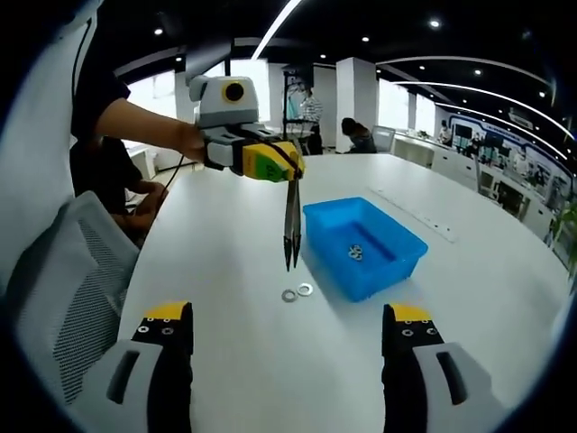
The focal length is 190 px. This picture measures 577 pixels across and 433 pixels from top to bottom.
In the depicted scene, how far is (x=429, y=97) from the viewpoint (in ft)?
12.962

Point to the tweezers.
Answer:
[292, 221]

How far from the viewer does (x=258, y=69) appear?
326.8 centimetres

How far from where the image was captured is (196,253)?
281mm

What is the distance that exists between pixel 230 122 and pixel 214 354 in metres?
0.254

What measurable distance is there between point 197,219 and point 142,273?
17.5 cm

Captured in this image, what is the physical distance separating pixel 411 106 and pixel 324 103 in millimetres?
2869

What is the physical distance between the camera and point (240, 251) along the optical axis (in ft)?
0.944

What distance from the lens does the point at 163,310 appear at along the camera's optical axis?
85 millimetres

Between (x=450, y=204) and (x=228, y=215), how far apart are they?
629 mm

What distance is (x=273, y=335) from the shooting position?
16.9cm

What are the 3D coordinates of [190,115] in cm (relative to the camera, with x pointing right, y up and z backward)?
(-220.9, 235.5, -336.7)

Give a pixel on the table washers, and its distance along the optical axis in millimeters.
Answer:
[301, 290], 221 millimeters

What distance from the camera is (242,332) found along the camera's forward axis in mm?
170

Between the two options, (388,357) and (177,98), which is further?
(177,98)

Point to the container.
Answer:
(388, 262)

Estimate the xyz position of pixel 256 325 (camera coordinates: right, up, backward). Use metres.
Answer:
(-0.035, -0.111, -0.179)

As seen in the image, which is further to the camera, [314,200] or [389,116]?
[389,116]

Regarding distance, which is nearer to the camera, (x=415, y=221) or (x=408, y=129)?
(x=415, y=221)

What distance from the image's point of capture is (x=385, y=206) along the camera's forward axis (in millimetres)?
417
